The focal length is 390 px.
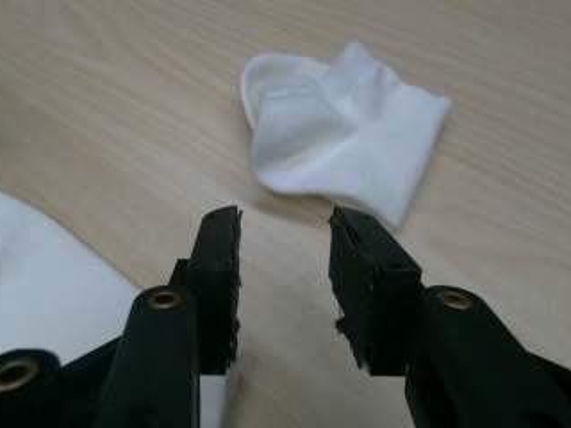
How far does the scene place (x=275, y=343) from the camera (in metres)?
0.145

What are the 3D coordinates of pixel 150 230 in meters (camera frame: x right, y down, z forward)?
(-0.059, 0.007, 0.164)

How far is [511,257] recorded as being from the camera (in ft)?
0.565

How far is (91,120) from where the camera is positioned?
192mm

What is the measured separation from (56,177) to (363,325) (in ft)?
0.523

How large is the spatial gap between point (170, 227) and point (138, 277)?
0.025 metres

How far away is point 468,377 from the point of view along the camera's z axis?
5.5 centimetres

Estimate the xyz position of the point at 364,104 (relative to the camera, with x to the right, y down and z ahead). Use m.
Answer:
(0.037, -0.052, 0.186)

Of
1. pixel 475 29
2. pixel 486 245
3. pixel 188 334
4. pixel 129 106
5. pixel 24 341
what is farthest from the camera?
pixel 475 29

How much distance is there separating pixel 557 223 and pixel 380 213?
0.272ft

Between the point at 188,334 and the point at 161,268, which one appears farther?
the point at 161,268

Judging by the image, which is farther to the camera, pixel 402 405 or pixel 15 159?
pixel 15 159

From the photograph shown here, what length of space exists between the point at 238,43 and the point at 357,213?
17.1 centimetres

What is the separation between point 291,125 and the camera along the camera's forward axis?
0.535ft

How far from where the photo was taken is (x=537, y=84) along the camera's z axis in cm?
22.9

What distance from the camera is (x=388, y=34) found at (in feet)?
0.801

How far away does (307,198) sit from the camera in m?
0.178

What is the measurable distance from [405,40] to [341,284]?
0.661ft

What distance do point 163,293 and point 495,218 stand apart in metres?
0.161

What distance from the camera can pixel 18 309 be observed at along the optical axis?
140 mm

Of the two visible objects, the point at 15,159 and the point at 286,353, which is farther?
the point at 15,159

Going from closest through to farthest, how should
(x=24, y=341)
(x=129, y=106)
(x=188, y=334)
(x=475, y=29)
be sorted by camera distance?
(x=188, y=334) → (x=24, y=341) → (x=129, y=106) → (x=475, y=29)

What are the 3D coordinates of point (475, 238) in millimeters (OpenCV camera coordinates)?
(82, 10, 175)
